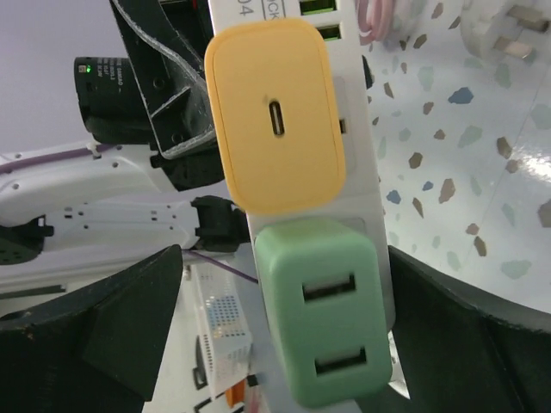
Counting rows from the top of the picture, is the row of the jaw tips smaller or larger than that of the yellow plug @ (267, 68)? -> larger
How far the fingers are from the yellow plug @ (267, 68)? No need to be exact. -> about 3 inches
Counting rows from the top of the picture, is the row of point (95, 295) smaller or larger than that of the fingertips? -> larger
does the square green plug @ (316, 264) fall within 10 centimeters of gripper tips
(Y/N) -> Y
